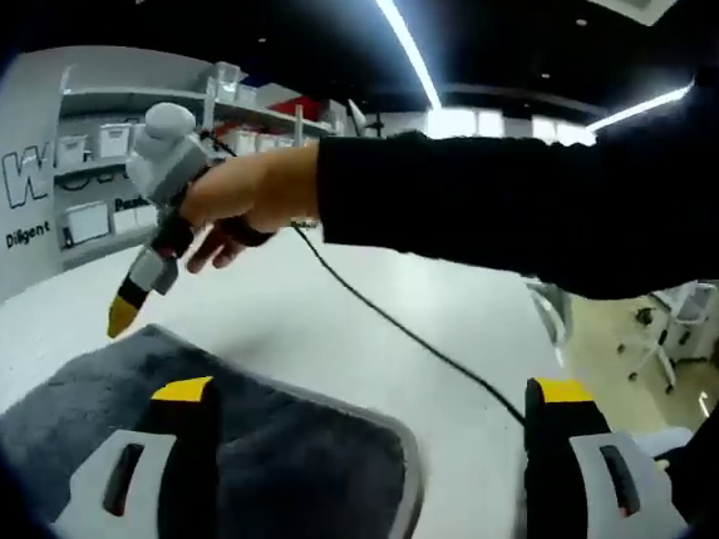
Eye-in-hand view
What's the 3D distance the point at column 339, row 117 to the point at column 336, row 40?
209 cm
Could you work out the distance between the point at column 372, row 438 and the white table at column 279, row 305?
~25 cm
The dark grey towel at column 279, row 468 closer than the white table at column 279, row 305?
Yes.
